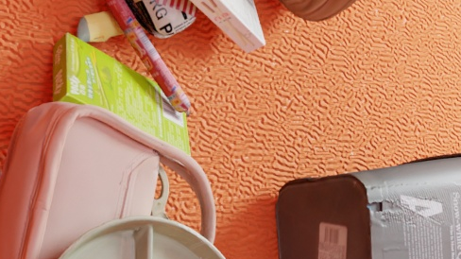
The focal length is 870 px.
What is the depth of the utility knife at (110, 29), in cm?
90.9
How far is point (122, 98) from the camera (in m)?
0.849
